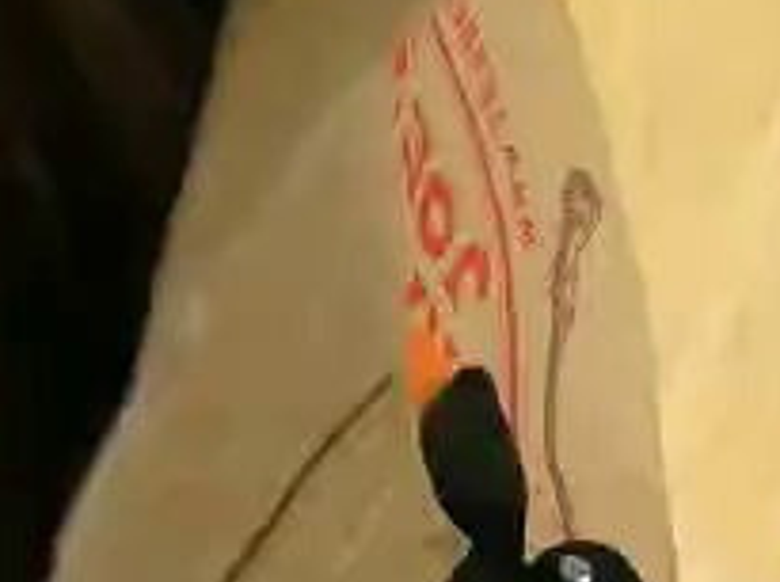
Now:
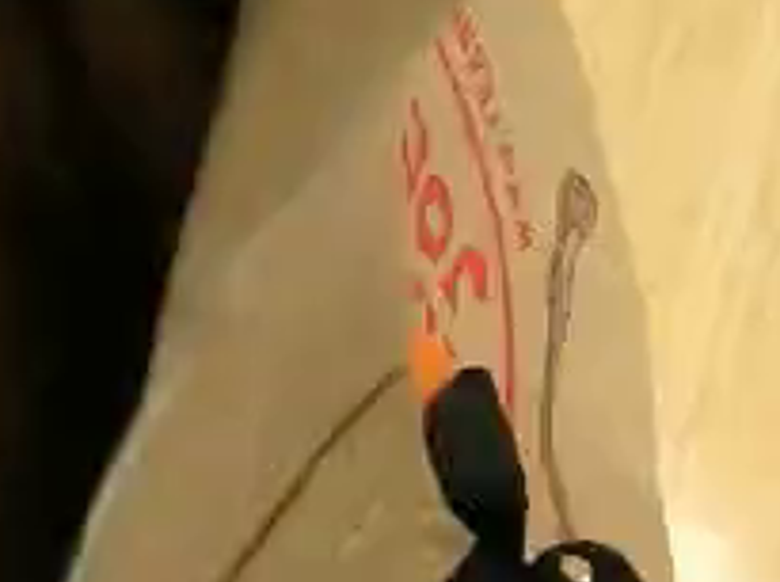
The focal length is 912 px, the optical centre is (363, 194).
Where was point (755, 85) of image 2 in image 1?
[743, 222]
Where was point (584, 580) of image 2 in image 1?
on the gripper
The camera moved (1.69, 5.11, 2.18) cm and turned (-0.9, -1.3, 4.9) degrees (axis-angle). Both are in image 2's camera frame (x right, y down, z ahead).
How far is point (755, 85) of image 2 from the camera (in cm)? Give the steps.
Match in image 1: (743, 222)
Lens distortion: small
Without the rotation = (743, 222) rotated by (0.9, 1.3, -4.9) degrees = (768, 174)
Parallax in y = 174 - 85 = 89 px
Pixels from centre = 174 - 194 = -20 px
Depth = (focal length * move down - pixels from centre * move ahead) / parallax = (912 * 5.11 - (-20) * 2.18) / 89 = (4660.32 - (-43.6)) / 89 = 4703.92 / 89 = 52.9 cm
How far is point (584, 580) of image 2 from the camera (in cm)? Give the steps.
Match in image 1: it moves with the camera, so can't triangulate
Depth ≈ 12.4 cm
